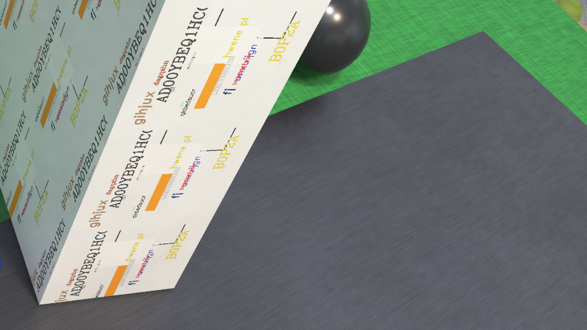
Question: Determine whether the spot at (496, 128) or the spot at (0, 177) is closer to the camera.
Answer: The spot at (0, 177)

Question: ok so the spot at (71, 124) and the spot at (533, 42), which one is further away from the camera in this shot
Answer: The spot at (533, 42)

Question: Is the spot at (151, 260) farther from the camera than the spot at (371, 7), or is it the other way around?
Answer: The spot at (371, 7)

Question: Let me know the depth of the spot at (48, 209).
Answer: 39.0 centimetres

